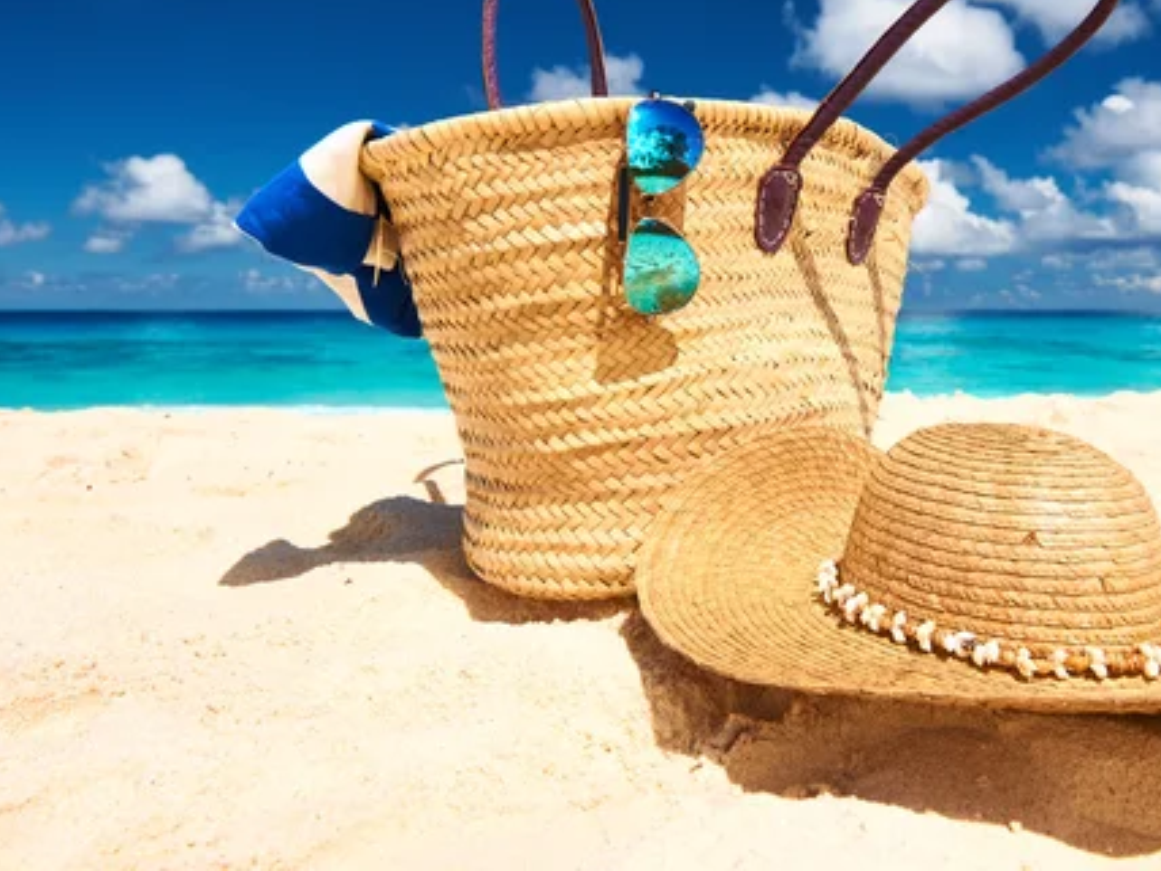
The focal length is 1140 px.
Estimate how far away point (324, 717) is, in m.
0.688
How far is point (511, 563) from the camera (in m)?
0.817
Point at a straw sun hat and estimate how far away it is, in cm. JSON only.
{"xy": [980, 582], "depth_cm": 62.1}
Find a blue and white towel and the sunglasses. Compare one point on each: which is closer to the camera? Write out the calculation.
Blue and white towel: pixel (337, 229), depth ≈ 82.8 cm
Sunglasses: pixel (655, 177), depth ≈ 72.8 cm
Comparison: 72.8 < 82.8
Closer: sunglasses
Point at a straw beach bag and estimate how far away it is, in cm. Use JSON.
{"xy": [693, 364], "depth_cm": 78.9}
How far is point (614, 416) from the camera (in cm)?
77.8
